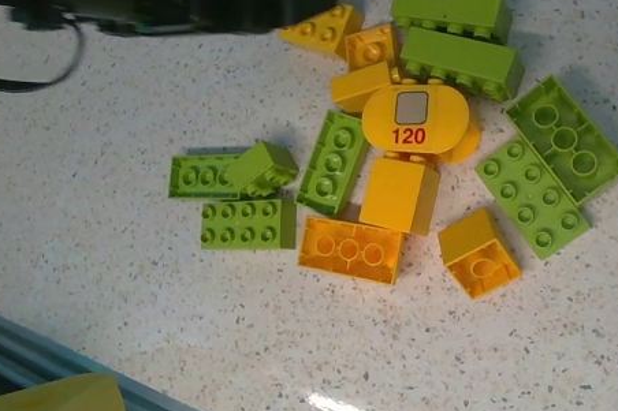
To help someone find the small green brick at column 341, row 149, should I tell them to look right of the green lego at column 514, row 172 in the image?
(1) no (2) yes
1
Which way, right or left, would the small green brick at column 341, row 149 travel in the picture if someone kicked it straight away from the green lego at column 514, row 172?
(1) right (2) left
2
